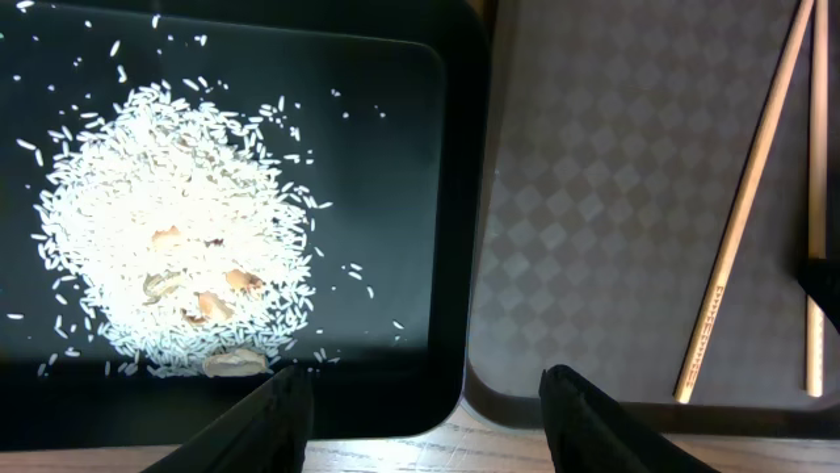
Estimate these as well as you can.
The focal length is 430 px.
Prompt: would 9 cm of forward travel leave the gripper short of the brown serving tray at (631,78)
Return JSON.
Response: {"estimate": true}

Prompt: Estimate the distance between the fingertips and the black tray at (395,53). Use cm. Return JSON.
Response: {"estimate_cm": 15.5}

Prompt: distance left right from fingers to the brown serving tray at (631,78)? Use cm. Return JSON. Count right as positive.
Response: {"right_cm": 10.7}

